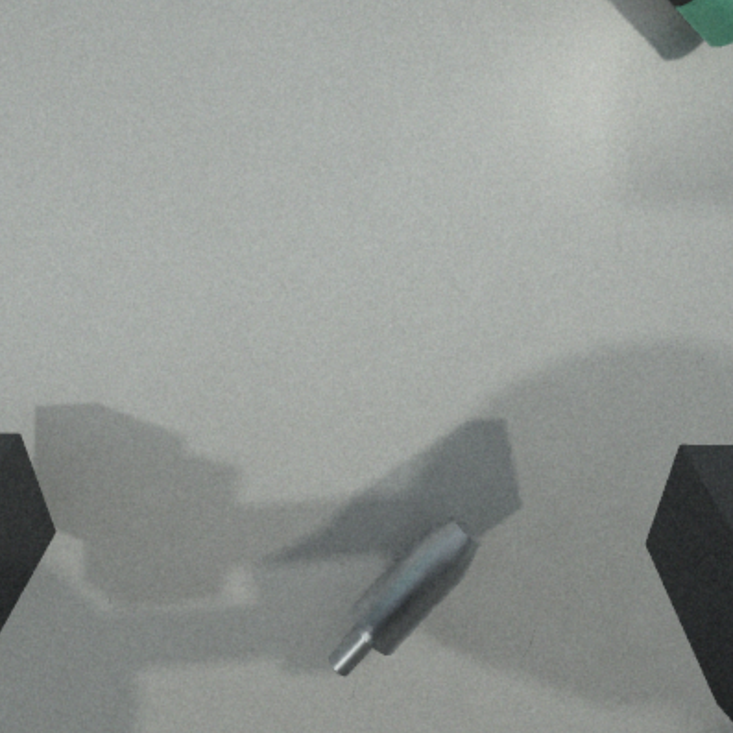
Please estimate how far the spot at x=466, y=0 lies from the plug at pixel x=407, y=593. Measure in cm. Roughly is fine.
11 cm.
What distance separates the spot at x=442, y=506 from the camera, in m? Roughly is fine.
0.14 m.
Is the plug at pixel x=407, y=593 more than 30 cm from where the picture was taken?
Nope.
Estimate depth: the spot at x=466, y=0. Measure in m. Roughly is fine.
0.11 m.
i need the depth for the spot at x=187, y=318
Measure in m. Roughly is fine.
0.12 m.
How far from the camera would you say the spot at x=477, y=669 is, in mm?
150 mm.
